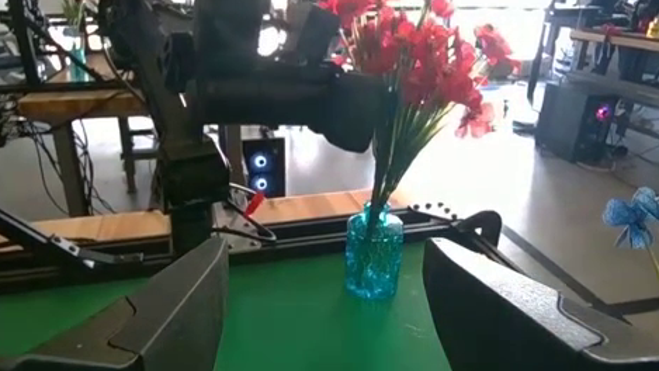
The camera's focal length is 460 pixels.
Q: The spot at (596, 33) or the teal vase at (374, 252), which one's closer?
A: teal vase at (374, 252)
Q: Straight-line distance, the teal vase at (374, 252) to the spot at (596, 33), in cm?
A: 366.2
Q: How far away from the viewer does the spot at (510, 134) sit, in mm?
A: 4195
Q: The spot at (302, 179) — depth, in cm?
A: 280.6
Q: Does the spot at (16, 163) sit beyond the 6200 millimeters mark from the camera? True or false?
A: false
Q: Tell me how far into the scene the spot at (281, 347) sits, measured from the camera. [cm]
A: 45.7
